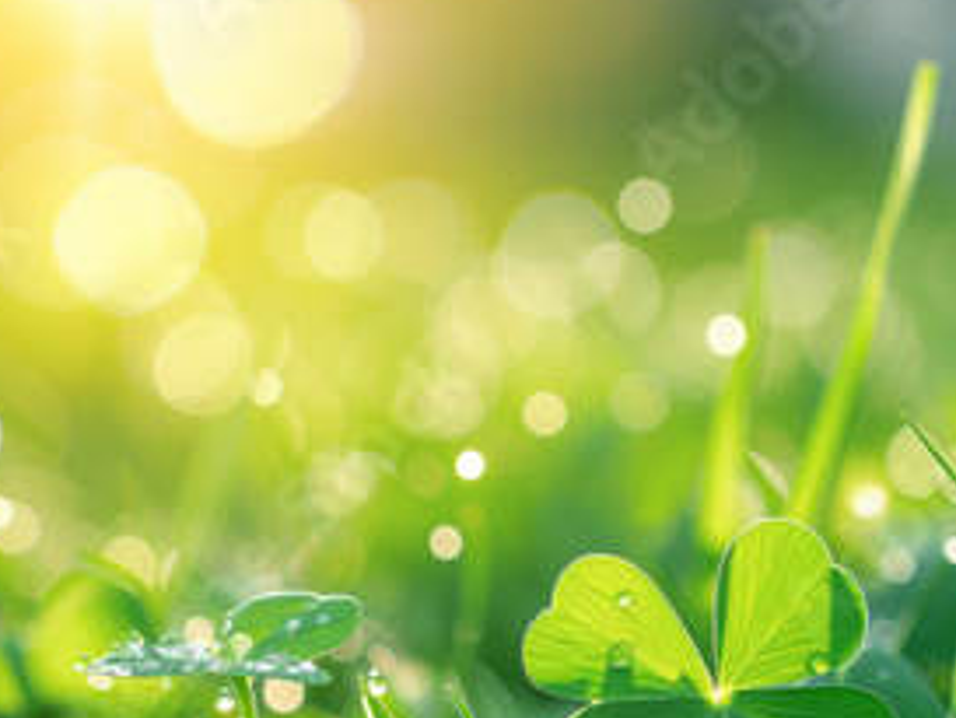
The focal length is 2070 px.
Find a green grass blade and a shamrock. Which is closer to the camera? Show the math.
Green grass blade: pixel (866, 313), depth ≈ 19.8 cm
Shamrock: pixel (705, 712), depth ≈ 16.1 cm
Depths: 16.1 < 19.8
Answer: shamrock
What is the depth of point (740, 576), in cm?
16.2
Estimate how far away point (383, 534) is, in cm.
23.8
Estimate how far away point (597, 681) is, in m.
0.16
